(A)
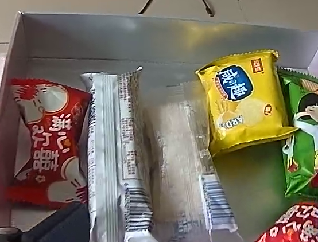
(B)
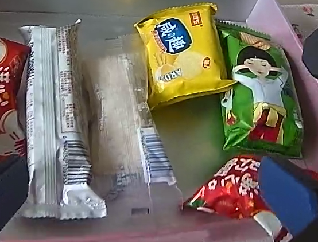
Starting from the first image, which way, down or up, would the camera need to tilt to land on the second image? down
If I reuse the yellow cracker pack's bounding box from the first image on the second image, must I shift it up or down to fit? up
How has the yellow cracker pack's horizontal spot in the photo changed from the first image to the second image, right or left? left
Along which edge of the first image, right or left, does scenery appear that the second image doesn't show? left
